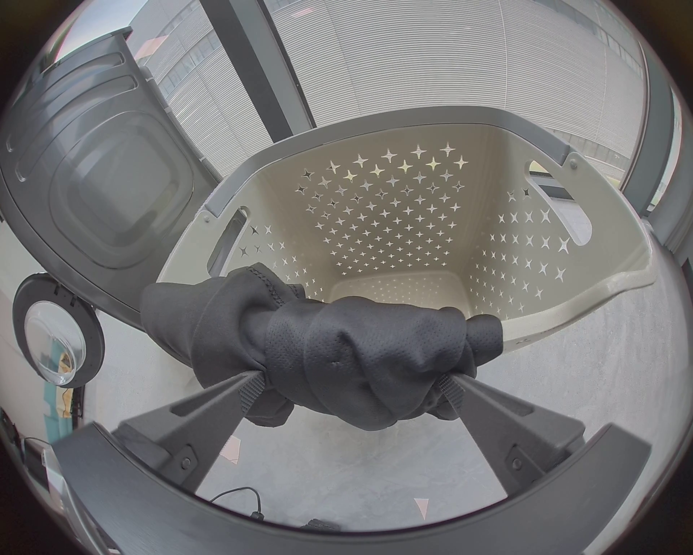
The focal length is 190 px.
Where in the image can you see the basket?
(578,290)

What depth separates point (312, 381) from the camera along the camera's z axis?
0.273ft

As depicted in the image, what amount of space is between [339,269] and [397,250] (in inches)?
5.67

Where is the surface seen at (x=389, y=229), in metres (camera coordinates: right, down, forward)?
(0.081, -0.090, 0.338)

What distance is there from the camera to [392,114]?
7.10 inches

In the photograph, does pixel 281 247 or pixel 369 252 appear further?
pixel 369 252

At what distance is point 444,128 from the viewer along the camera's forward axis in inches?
7.11

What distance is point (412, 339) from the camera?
7.7 centimetres

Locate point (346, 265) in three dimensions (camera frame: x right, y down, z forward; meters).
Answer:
(-0.001, -0.029, 0.436)

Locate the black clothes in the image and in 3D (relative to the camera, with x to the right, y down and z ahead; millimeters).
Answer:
[324, 348], at (-10, 31, 80)

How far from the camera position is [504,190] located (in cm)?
19.2

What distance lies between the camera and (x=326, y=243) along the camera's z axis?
1.216 ft

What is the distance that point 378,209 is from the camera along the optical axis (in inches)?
11.90

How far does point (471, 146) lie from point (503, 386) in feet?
1.366

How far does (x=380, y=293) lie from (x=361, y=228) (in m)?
0.176

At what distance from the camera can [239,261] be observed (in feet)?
0.730

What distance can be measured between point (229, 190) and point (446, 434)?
52.4cm

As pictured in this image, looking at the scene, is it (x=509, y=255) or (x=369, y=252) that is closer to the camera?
(x=509, y=255)

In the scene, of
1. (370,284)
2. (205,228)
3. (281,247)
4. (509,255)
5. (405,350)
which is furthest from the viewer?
(370,284)
